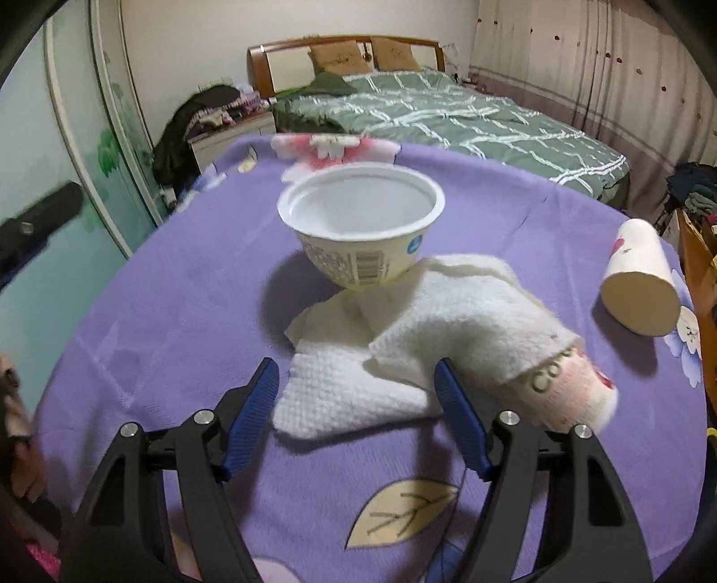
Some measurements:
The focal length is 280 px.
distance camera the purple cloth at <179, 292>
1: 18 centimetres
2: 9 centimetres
1

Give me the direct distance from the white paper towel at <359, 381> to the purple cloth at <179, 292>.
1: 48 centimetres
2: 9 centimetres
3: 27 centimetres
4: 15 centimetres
4

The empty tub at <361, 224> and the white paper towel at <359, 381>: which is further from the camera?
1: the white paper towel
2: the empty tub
2

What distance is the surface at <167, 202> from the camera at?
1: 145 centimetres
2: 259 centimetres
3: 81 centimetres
1

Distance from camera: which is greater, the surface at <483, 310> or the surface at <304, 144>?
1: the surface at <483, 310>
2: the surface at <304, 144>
2

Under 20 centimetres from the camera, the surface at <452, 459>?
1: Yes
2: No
1

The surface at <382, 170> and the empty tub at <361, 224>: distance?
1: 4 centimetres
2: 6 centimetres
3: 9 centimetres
1

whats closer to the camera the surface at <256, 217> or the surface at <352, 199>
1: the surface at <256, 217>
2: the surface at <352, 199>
2

